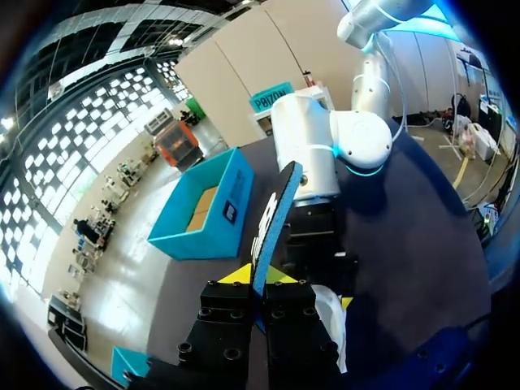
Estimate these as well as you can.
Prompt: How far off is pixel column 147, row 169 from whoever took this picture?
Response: 6.990 m.

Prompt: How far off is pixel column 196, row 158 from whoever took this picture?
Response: 3.463 m.

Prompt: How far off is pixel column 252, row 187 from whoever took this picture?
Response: 0.641 m.

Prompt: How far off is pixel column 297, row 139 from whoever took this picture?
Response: 0.245 m.

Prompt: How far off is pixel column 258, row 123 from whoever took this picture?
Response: 1.597 m.

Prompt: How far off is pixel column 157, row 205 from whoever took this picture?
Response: 3.425 m.

